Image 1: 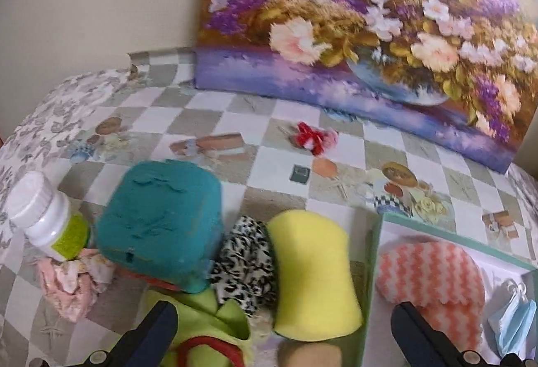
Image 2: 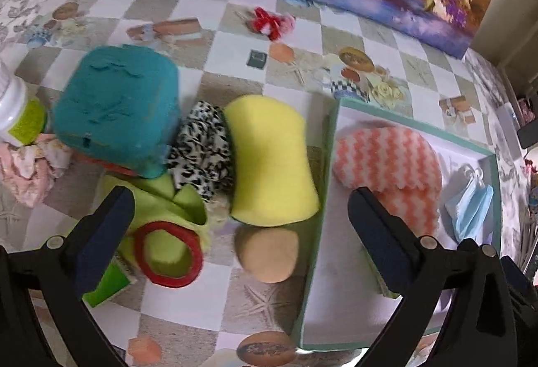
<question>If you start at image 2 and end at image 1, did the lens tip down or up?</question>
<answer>up</answer>
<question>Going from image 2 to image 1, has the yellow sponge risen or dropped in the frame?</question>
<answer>dropped</answer>
